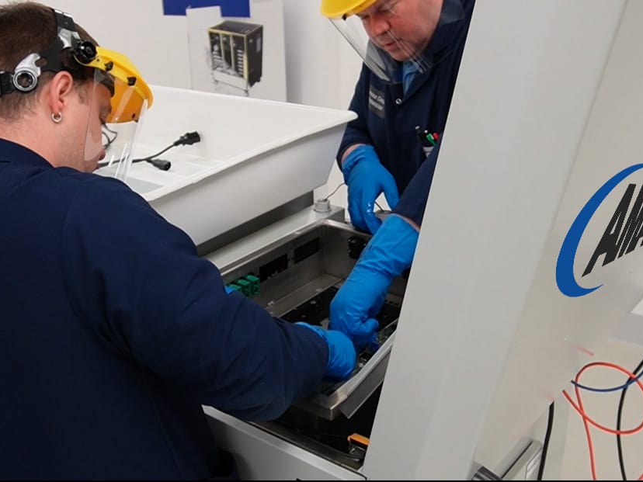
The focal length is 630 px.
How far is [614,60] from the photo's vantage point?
589 mm

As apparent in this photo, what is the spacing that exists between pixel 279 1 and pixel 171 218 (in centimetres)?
178

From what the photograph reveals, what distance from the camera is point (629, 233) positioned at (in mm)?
865

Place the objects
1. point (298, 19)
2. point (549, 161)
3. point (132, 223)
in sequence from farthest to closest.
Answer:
point (298, 19), point (132, 223), point (549, 161)

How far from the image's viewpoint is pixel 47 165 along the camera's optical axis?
0.84 metres

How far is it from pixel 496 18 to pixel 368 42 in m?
0.95

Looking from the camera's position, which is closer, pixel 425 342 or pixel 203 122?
pixel 425 342

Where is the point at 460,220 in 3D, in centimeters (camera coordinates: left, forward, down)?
(-14, 63, -2)

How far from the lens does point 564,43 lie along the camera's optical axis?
58 cm

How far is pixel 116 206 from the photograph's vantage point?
71cm

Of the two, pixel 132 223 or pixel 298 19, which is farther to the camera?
pixel 298 19

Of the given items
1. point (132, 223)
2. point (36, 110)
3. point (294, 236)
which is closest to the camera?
point (132, 223)

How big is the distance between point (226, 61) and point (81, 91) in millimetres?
2001

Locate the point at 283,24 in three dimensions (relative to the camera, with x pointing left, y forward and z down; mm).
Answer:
(164, 2712, -937)

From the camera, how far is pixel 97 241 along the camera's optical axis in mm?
668

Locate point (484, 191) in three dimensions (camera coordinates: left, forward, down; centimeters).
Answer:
(-16, 61, -5)

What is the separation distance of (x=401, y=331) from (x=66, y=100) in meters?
0.60

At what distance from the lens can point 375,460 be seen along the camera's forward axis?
715 millimetres

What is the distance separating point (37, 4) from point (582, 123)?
0.82m

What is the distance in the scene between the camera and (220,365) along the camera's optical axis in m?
0.72

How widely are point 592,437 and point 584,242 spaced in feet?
0.71

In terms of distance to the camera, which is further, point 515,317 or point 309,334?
point 309,334

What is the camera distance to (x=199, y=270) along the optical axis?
0.72 meters
